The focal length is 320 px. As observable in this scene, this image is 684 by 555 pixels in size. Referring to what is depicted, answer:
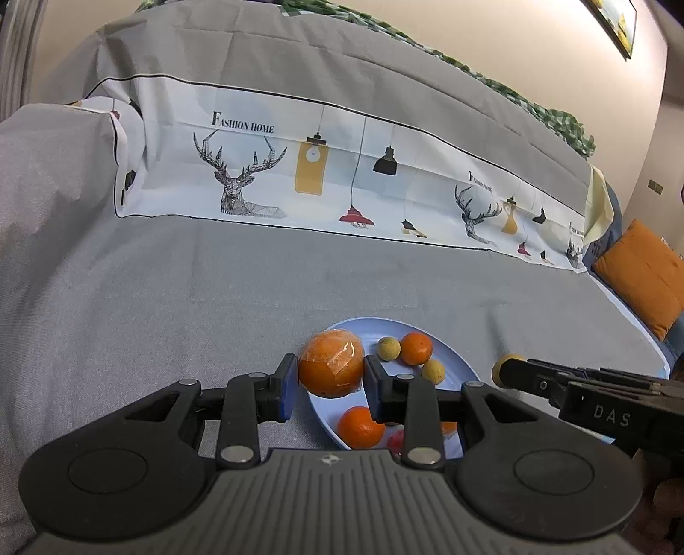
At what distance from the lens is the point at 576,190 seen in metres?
0.930

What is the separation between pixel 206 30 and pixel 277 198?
0.399m

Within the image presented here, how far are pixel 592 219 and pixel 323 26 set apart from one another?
126.8 cm

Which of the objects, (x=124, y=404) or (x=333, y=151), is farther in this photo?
(x=333, y=151)

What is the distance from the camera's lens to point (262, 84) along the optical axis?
1.740 feet

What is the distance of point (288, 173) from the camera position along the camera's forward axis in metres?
0.624

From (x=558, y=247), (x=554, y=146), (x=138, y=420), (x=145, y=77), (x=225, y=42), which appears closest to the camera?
(x=138, y=420)

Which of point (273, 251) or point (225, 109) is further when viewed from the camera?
point (225, 109)

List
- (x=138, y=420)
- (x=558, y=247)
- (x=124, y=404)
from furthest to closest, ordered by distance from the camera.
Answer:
1. (x=558, y=247)
2. (x=124, y=404)
3. (x=138, y=420)

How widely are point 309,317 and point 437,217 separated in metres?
0.532

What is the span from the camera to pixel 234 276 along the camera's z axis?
1.291ft

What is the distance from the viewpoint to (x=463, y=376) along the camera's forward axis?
33.6cm

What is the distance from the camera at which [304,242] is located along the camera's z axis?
1.715 ft

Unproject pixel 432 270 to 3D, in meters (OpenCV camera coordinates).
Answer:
(0.184, -0.029, 0.575)

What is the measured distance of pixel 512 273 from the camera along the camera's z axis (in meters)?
0.703

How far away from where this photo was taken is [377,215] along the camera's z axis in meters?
0.694

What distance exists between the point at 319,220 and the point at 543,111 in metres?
0.951

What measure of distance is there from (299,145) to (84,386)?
1.883 ft

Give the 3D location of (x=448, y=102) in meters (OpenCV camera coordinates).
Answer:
(0.283, -0.454, 0.658)

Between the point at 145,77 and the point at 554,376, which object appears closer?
the point at 554,376

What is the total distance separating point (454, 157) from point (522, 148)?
0.293m

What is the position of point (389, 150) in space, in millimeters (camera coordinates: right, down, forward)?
(123, -304, 662)

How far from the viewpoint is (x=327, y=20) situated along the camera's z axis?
51.4 centimetres
